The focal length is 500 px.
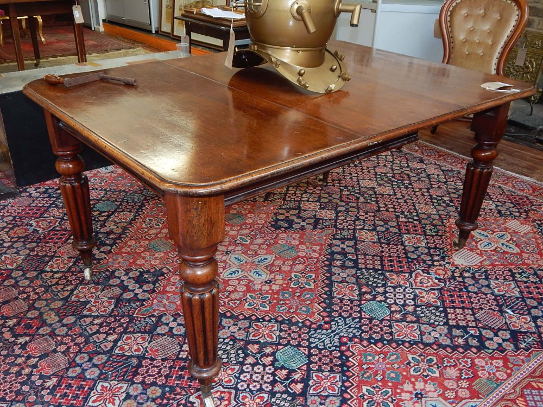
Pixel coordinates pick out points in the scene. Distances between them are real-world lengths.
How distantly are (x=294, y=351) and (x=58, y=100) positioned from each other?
3.66 ft

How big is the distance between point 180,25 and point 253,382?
5.40 m

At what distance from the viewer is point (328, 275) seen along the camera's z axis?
2.10 metres

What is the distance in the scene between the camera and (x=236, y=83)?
1830mm

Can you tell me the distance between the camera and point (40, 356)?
65.2 inches

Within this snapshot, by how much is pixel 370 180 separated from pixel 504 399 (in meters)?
1.60

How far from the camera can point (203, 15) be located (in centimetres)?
362

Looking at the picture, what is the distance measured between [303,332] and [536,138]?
9.10 feet

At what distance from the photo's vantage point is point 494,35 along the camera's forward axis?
10.6 ft

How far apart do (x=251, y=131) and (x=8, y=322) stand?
116cm

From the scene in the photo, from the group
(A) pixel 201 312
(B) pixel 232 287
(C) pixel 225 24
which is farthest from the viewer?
(C) pixel 225 24

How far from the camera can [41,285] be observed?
1.99 metres

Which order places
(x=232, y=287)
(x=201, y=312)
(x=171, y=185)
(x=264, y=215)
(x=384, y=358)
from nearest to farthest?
(x=171, y=185) → (x=201, y=312) → (x=384, y=358) → (x=232, y=287) → (x=264, y=215)

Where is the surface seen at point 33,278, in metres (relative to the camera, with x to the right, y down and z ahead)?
(-0.96, 0.30, 2.02)

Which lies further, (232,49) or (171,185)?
(232,49)

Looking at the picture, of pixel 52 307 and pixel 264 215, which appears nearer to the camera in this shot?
pixel 52 307

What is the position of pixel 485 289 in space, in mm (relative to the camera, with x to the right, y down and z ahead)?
(876, 353, 2049)

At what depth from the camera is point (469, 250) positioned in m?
2.31

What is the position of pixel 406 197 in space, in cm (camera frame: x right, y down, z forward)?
(75, -3, 278)

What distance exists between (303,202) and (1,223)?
4.91 ft

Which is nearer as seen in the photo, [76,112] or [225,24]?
[76,112]

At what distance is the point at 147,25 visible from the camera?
6738 mm

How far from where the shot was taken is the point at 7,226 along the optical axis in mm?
2375
